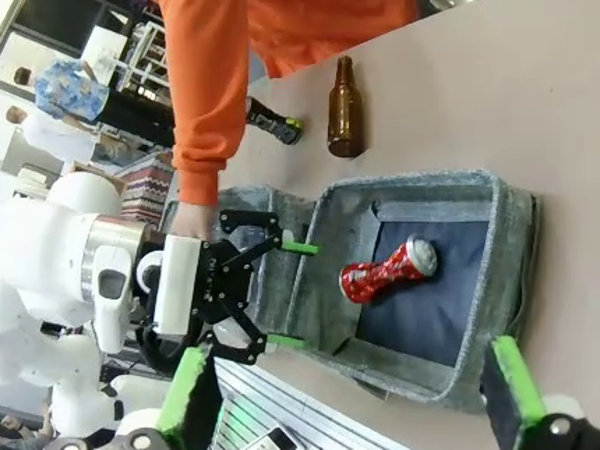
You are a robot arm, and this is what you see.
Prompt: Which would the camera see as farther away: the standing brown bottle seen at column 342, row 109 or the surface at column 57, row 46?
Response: The surface at column 57, row 46.

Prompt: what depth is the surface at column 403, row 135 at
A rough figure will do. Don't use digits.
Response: Sixty-nine centimetres.

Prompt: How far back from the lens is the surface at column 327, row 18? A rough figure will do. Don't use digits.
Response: Ninety-six centimetres.

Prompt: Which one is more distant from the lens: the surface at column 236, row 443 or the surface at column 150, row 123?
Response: The surface at column 150, row 123.

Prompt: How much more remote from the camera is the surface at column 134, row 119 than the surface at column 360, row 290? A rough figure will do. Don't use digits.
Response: Three hundred sixty-nine centimetres.

